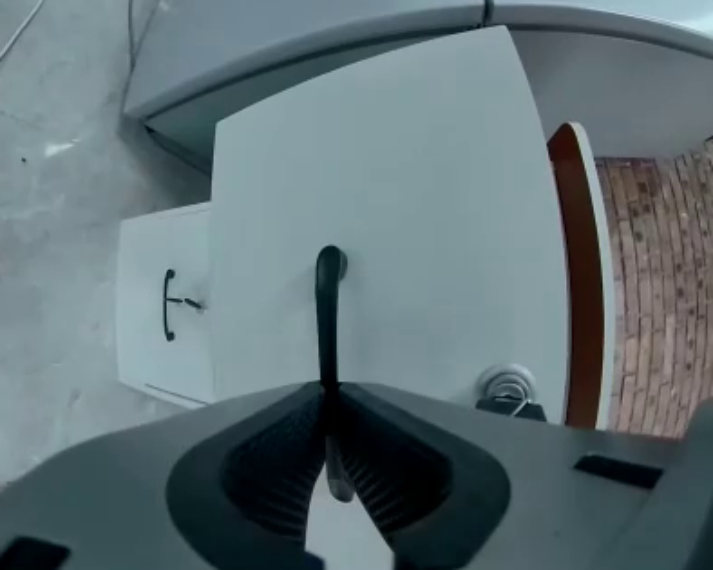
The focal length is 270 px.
Question: What's the distance to the spot at (160, 371) from the camera position? I need it in mm.
Answer: approximately 421 millimetres

Question: What distance separates the spot at (176, 335) from the camera? I need it in mm.
Answer: approximately 409 millimetres

Question: What distance separates the spot at (169, 259) from the camera? I need it in mm.
Answer: approximately 418 millimetres

Question: Tell me if the spot at (576, 161) is farther away than the spot at (563, 111).
Answer: nope

Question: Estimate how far from the lens the spot at (455, 28) is. I need it in mm.
Answer: approximately 280 millimetres

Question: The spot at (201, 133): more than 1000 millimetres from the lens or not?
Answer: nope

Question: Tell me how far it is between the spot at (563, 111) and the spot at (201, 133). I need it in mm.
Answer: approximately 863 millimetres

